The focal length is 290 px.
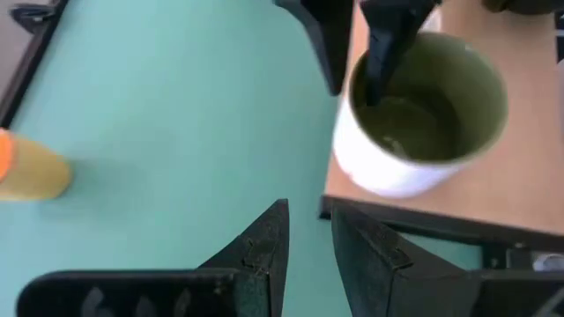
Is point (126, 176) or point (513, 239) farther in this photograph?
point (126, 176)

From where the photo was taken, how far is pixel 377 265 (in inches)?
2.60

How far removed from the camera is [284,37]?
473 mm

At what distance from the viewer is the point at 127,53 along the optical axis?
489 mm

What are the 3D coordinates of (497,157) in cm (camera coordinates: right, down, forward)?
(18.3, -0.4, 24.4)

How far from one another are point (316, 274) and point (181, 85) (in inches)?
13.88

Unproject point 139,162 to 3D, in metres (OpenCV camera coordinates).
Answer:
(-0.219, 0.002, 0.429)

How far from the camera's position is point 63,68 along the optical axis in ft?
1.616

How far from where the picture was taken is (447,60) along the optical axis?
0.626ft

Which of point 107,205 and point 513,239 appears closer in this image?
point 513,239

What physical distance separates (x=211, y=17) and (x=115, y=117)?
9.31 inches

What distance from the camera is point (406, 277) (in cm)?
5.5

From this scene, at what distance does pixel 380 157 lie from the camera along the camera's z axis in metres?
0.177

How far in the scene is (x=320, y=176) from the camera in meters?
0.403

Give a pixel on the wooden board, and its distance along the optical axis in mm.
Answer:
[493, 198], 234 mm

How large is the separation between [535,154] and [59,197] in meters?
0.586

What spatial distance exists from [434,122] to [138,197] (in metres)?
0.390

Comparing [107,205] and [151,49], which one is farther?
[151,49]
